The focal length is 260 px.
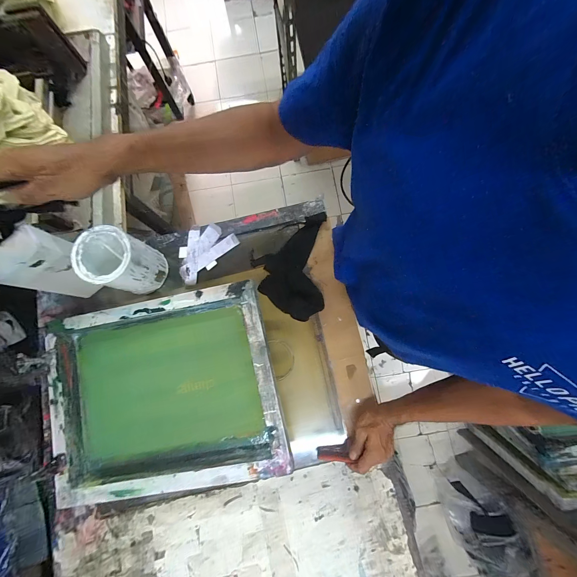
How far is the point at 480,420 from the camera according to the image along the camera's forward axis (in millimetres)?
387

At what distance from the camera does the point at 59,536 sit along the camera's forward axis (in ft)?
1.685

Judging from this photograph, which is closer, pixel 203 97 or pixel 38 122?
pixel 38 122

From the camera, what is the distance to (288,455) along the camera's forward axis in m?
0.459

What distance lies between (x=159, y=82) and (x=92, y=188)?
48.08 inches

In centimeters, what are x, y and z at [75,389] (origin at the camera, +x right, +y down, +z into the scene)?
(-44.8, 21.3, 53.7)

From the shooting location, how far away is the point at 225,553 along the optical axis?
50.6 cm

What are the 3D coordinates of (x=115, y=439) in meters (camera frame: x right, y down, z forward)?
(-0.356, 0.311, 0.526)

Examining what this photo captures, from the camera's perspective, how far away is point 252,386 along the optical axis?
51.4 cm

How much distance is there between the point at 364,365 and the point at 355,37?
1.714 ft

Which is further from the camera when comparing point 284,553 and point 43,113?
point 43,113

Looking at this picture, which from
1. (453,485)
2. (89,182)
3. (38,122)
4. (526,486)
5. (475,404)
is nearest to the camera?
(89,182)

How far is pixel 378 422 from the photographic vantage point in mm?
489

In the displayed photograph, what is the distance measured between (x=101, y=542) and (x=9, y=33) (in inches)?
43.40

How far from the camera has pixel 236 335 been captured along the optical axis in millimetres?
533

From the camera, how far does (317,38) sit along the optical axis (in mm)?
1018

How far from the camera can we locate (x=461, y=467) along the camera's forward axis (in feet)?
3.755

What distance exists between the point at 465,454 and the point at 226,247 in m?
1.405

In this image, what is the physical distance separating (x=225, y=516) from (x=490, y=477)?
1096 millimetres

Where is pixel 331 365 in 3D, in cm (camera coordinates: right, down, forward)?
(9.5, 17.0, 56.4)

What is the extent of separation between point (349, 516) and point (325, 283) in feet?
1.552

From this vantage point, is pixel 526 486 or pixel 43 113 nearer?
pixel 43 113

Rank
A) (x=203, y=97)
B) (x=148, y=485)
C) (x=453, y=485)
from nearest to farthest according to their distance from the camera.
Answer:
(x=148, y=485)
(x=453, y=485)
(x=203, y=97)
